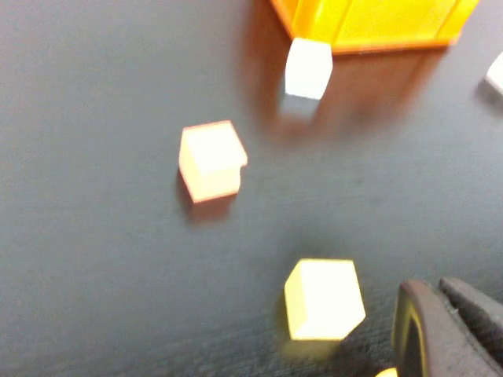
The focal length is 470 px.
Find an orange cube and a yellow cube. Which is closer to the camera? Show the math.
Orange cube: at (212, 159), depth ≈ 33.7 cm
Yellow cube: at (325, 309), depth ≈ 28.6 cm
Depths: 28.6 < 33.7
Closer: yellow cube
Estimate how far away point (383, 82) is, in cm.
49.4
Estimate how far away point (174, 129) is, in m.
0.40
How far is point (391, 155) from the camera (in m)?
0.43
